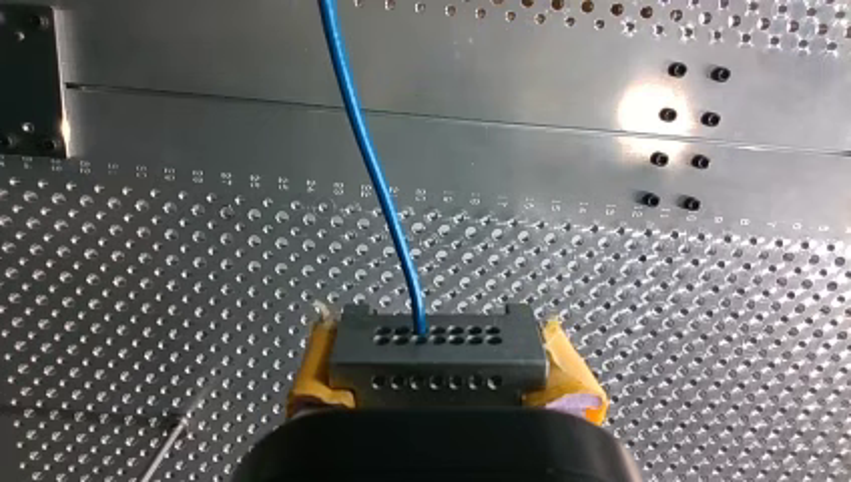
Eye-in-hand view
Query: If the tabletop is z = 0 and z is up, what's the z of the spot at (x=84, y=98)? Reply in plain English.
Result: It's 0.0 cm up.
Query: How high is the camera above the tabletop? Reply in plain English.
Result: It's 43.1 cm up.
